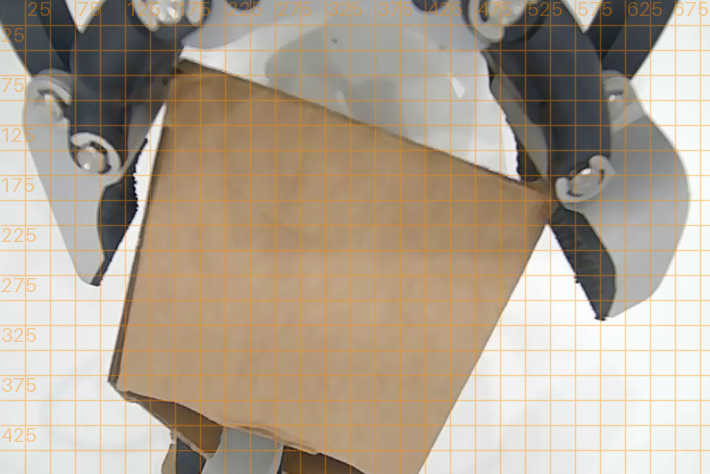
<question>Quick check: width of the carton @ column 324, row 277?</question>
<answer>About 79 mm across.</answer>
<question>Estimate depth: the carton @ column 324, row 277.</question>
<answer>Roughly 92 mm.</answer>
